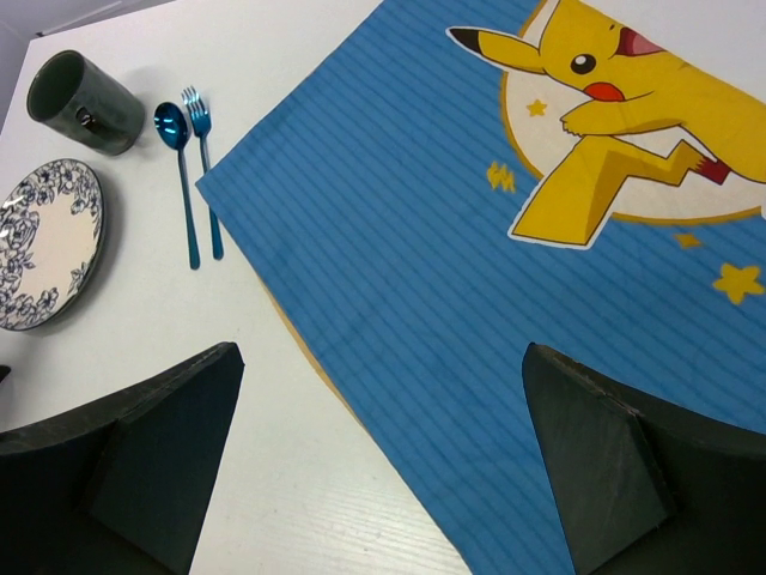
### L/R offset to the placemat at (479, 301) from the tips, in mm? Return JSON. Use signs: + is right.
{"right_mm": 76}

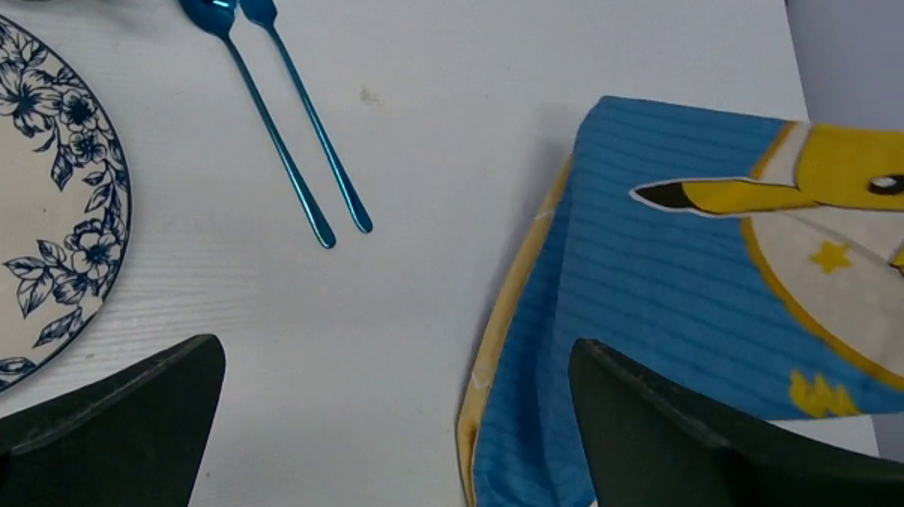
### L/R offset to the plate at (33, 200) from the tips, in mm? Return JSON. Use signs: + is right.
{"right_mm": -199}

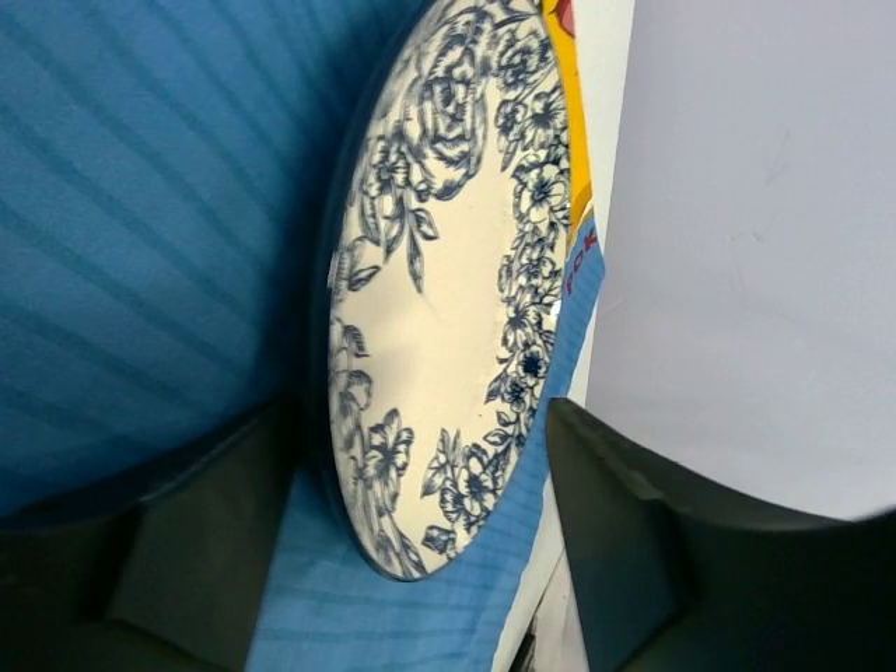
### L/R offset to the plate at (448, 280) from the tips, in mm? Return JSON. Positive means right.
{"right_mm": 8}

